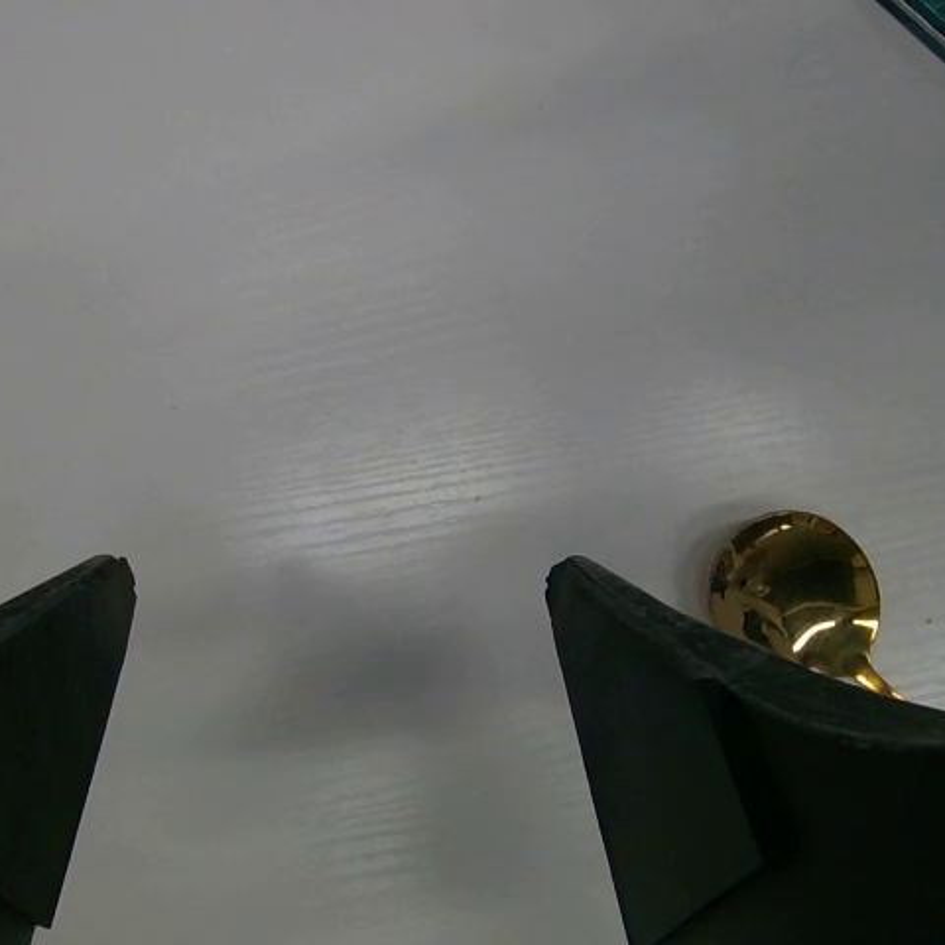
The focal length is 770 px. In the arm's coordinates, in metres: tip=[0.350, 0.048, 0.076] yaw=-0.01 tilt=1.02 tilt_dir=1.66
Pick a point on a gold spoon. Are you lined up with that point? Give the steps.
Gold spoon: at (792, 585)
Going straight down, the gripper lands at: (385, 569)
Offset right in the image ≈ 0.097 m
Offset up in the image ≈ -0.005 m
Image right, in the arm's axes = (cos(yaw), sin(yaw)) = (cos(-0.01), sin(-0.01)) = (1.000, -0.010)
Image up, in the arm's axes = (-sin(yaw), cos(yaw)) = (0.010, 1.000)
Move = offset right · image right + offset up · image up = 0.097 · (1.000, -0.010) + (-0.005) · (0.010, 1.000) = (0.097, -0.006) m
New position = tip + move = (0.350, 0.048) + (0.097, -0.006) = (0.447, 0.042) m
Distance to move = √(0.097² + (-0.006)²) = 0.097 m
Lined up (within 0.02 m)? 0.097 ≥ 0.02, so no
